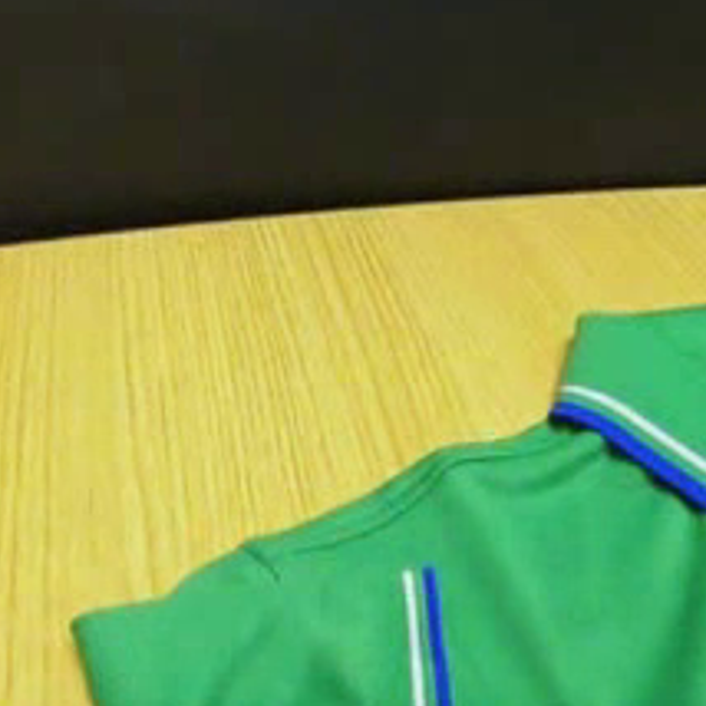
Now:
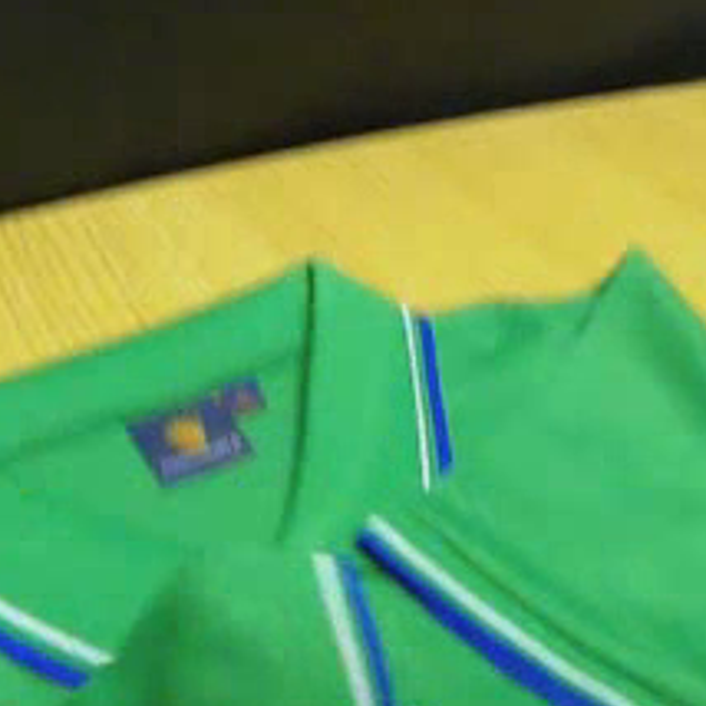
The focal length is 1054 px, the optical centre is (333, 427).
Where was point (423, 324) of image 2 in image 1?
out of view
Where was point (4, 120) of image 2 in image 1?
[653, 97]
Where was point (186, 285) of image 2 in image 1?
out of view
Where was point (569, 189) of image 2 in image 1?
out of view
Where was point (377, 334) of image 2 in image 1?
out of view
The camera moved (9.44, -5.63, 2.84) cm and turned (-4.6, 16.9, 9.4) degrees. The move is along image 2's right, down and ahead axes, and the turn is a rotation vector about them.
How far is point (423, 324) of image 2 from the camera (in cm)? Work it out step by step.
In image 1: out of view, so can't triangulate
Depth ≈ 30.7 cm
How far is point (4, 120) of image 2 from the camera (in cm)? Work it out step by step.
In image 1: (653, 97)
Lens distortion: too large to triangulate
Depth ≈ 32.7 cm
